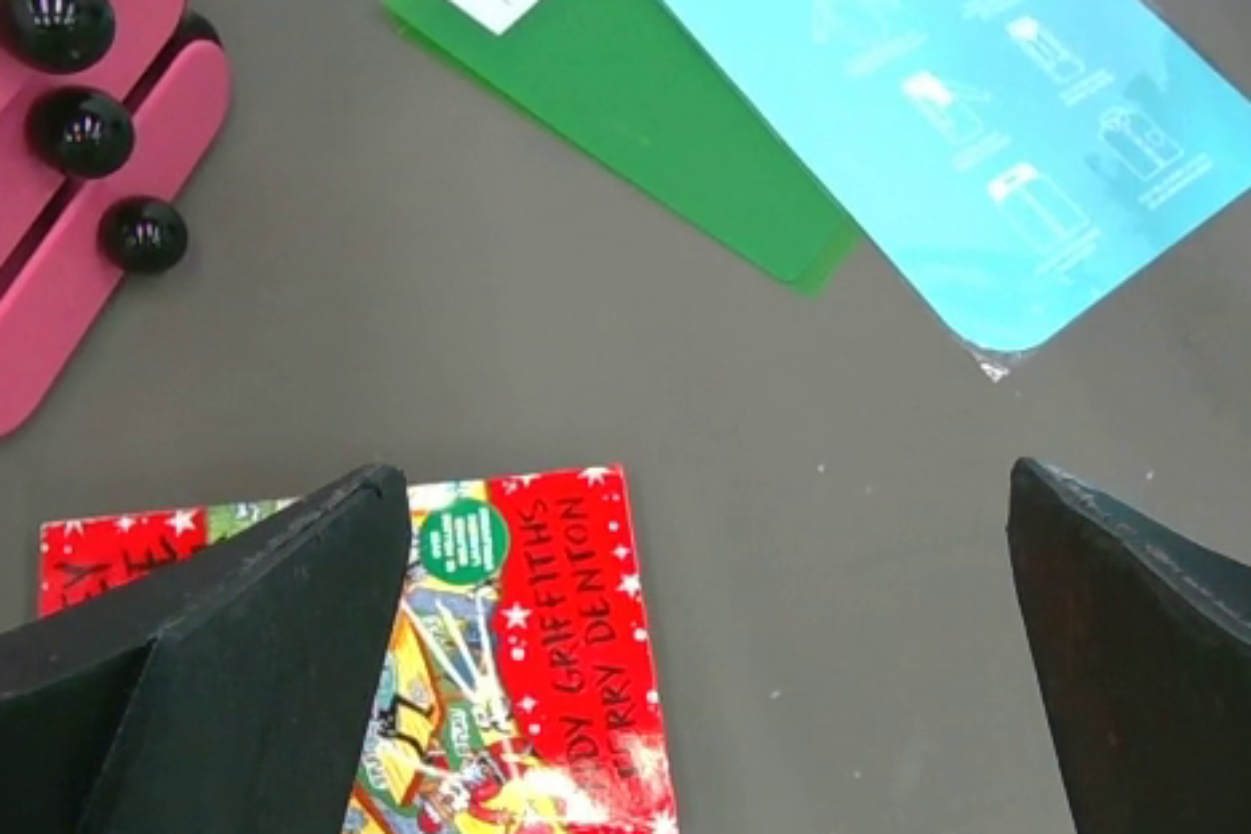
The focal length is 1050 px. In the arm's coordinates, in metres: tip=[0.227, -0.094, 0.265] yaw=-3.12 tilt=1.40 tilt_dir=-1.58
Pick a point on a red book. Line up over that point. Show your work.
Red book: pixel (514, 744)
Spot straight below the gripper: (595, 752)
Offset right in the image ≈ -0.026 m
Offset up in the image ≈ 0.002 m
Image right, in the arm's axes = (cos(yaw), sin(yaw)) = (cos(-3.12), sin(-3.12)) = (-1.000, -0.022)
Image up, in the arm's axes = (-sin(yaw), cos(yaw)) = (0.022, -1.000)
Move = offset right * image right + offset up * image up = -0.026 * (-1.000, -0.022) + 0.002 * (0.022, -1.000) = (0.026, -0.001) m
New position = tip + move = (0.227, -0.094) + (0.026, -0.001) = (0.253, -0.095) m
Length of the move = sqrt(0.026^2 + (-0.001)^2) = 0.026 m
Lined up before the move (within 0.02 m)? 0.026 >= 0.02, so no
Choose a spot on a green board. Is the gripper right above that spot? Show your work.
Green board: pixel (597, 57)
Spot straight below the gripper: (595, 752)
Offset right in the image ≈ -0.016 m
Offset up in the image ≈ 0.318 m
Image right, in the arm's axes = (cos(yaw), sin(yaw)) = (cos(-3.12), sin(-3.12)) = (-1.000, -0.022)
Image up, in the arm's axes = (-sin(yaw), cos(yaw)) = (0.022, -1.000)
Move = offset right * image right + offset up * image up = -0.016 * (-1.000, -0.022) + 0.318 * (0.022, -1.000) = (0.023, -0.318) m
New position = tip + move = (0.227, -0.094) + (0.023, -0.318) = (0.250, -0.412) m
Length of the move = sqrt(0.023^2 + (-0.318)^2) = 0.319 m
Lined up (within 0.02 m)? 0.319 >= 0.02, so no
